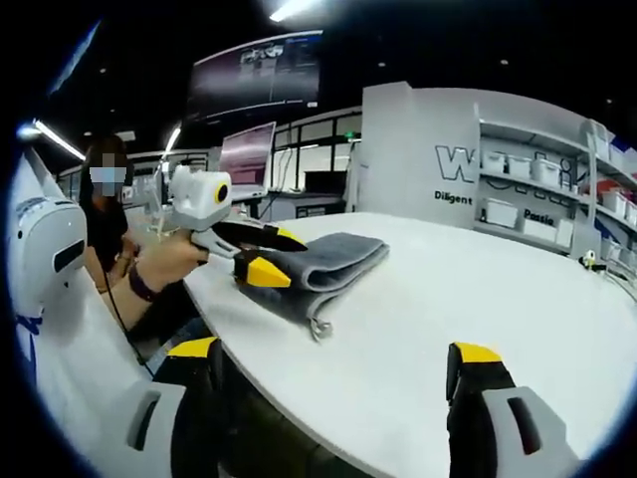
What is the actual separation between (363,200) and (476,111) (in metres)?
2.083

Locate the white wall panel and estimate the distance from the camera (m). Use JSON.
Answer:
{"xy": [418, 149], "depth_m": 2.523}

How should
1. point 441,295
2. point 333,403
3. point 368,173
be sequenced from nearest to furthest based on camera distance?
point 333,403, point 441,295, point 368,173

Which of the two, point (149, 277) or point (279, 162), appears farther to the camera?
point (279, 162)

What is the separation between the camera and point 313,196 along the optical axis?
2675 mm

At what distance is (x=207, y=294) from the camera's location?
0.282 meters

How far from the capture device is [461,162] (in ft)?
7.256

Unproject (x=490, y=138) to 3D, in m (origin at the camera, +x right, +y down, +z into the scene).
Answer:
(2.033, -1.383, 1.831)

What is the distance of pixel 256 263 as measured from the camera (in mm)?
219

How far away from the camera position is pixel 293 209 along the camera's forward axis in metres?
2.474

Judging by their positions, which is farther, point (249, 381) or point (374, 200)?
point (374, 200)

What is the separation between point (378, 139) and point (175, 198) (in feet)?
10.229

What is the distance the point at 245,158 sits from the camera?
2.272ft

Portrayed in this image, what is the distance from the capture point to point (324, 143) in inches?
164.79

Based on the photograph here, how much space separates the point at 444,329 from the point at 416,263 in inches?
9.97

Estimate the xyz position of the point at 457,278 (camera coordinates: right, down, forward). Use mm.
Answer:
(267, 64, 382)

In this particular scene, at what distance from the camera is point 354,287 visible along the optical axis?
0.343m

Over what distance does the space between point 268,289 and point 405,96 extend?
3.294 metres
